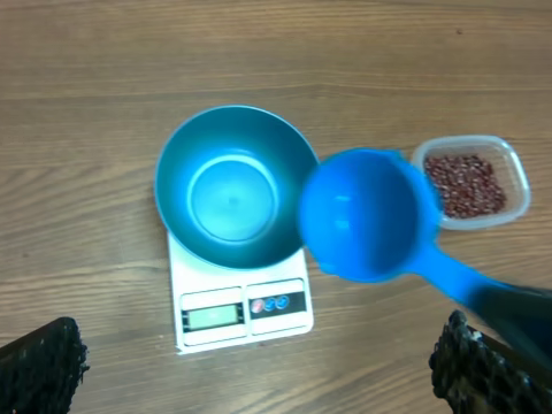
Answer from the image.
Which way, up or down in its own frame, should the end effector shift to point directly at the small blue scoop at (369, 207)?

down

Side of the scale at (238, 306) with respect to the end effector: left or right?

left

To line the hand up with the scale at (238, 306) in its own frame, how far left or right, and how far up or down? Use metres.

left 0.031 m and down 0.207 m

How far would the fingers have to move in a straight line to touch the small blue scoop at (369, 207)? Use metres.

about 0.175 m

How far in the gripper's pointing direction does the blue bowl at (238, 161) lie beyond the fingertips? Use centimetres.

about 34.1 cm

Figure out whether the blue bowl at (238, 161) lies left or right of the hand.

left

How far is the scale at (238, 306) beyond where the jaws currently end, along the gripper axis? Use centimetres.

about 25.2 cm

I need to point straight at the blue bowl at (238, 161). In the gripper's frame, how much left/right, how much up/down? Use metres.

left 0.033 m and down 0.070 m

